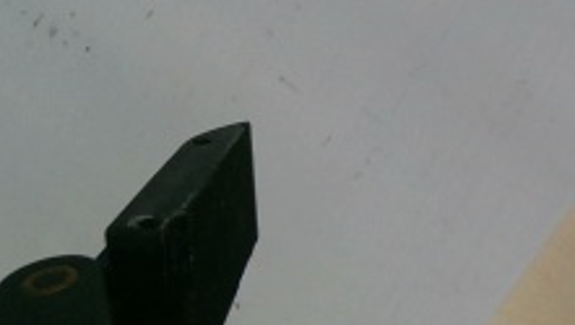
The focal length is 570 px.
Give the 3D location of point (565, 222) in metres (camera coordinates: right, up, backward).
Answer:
(0.172, -0.038, -0.331)

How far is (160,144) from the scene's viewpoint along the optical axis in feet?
1.136

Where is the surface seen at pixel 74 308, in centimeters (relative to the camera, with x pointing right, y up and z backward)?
(-2.3, -1.6, -6.7)

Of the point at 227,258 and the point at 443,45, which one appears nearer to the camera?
the point at 227,258

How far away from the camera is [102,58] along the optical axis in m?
0.345

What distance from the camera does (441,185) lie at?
1.073 ft

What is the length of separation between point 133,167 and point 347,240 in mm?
132

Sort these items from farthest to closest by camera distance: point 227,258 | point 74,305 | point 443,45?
point 443,45 > point 227,258 > point 74,305

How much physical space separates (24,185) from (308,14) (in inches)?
7.66

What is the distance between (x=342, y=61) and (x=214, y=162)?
0.816 ft

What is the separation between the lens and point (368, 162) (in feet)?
1.086

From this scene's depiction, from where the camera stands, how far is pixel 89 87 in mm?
348

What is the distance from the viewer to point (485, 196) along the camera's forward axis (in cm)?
32.4

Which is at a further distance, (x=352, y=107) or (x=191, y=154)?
(x=352, y=107)

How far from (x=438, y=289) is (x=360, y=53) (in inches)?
5.84

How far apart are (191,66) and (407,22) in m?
0.128

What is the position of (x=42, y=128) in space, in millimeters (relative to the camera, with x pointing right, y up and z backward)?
(-140, 21, -354)

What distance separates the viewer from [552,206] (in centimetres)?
32.0

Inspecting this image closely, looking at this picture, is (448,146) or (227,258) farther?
(448,146)

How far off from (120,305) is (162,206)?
0.013 m

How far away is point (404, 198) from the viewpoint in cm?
33.1

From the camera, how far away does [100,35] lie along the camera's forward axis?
1.128ft

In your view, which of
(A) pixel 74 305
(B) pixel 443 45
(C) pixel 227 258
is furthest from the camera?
(B) pixel 443 45
